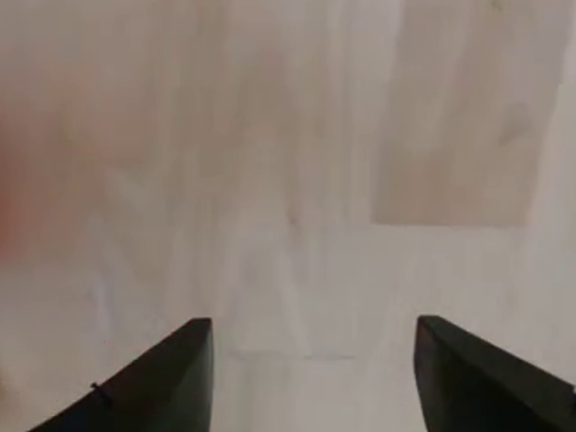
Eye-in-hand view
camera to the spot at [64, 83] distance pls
The depth of the spot at [64, 83] is 14.9cm.
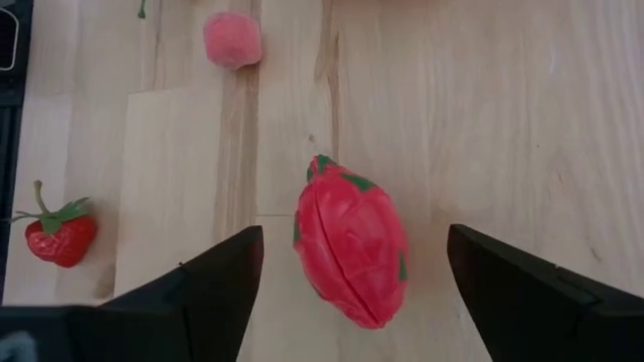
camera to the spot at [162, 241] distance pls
The depth of the spot at [162, 241] is 19.6cm.
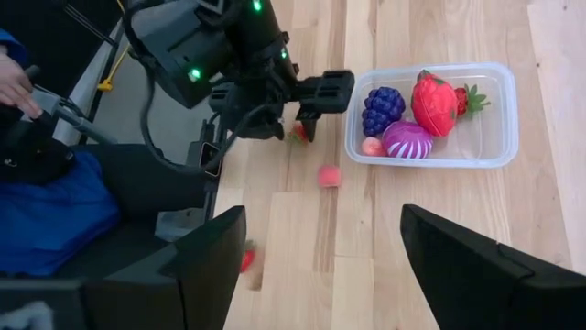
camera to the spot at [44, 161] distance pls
The depth of the spot at [44, 161] is 70.8cm.
